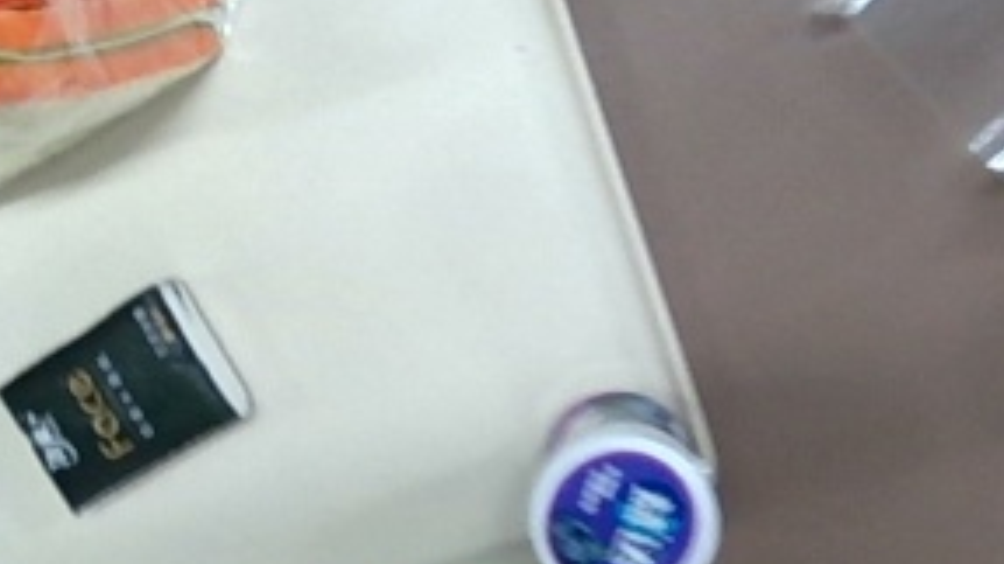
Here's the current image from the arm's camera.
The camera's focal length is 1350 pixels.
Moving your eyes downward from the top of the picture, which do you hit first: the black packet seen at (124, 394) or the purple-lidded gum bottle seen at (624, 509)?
The black packet.

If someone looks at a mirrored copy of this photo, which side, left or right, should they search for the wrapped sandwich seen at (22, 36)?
Right.

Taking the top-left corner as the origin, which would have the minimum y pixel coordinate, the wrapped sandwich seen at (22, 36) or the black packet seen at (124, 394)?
The wrapped sandwich.

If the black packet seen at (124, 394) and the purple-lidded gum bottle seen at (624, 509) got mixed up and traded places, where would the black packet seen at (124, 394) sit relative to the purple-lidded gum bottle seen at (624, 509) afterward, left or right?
Right.

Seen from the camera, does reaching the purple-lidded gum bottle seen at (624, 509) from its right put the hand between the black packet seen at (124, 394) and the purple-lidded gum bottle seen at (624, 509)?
No.

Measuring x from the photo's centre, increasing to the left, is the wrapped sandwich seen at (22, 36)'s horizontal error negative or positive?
Positive.

